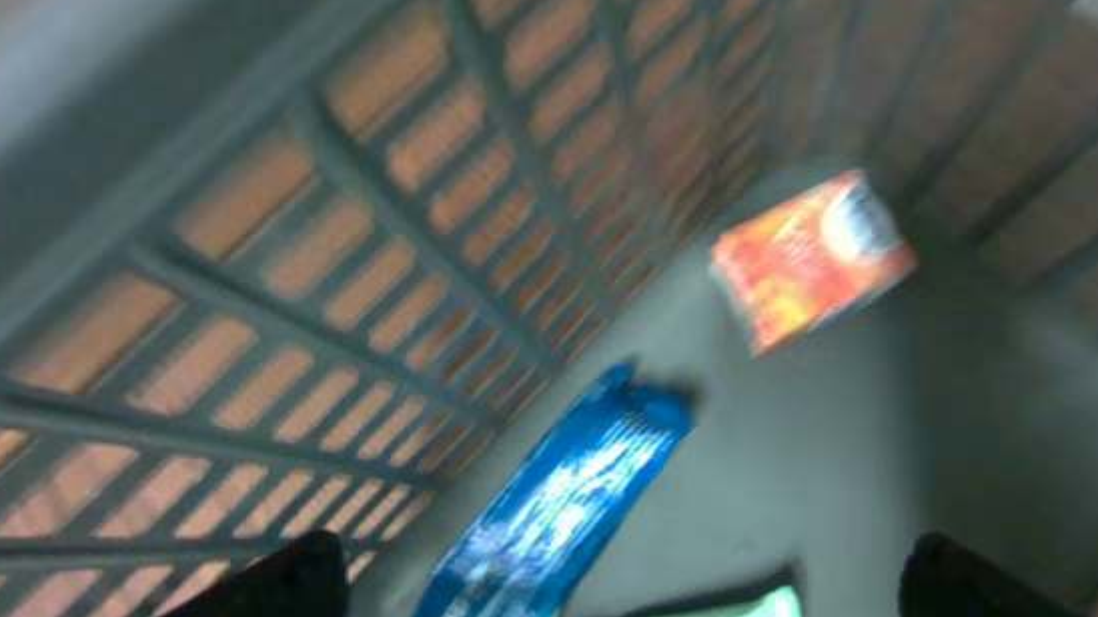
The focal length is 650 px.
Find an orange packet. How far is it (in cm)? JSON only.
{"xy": [808, 259], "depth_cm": 29.6}
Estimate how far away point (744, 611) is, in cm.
27.7
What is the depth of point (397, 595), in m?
0.297
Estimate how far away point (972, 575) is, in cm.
7.8
